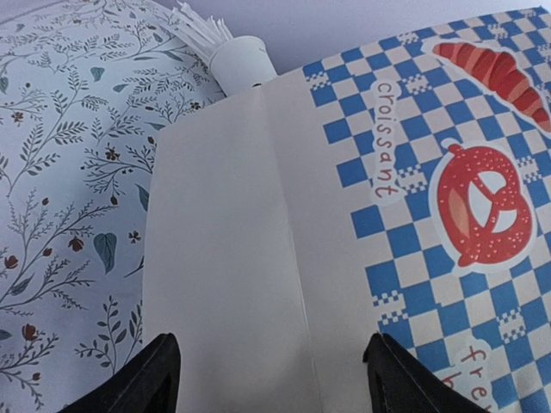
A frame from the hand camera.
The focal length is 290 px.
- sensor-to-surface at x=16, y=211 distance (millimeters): 170
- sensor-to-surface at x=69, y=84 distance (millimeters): 256
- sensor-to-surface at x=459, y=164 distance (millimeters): 109
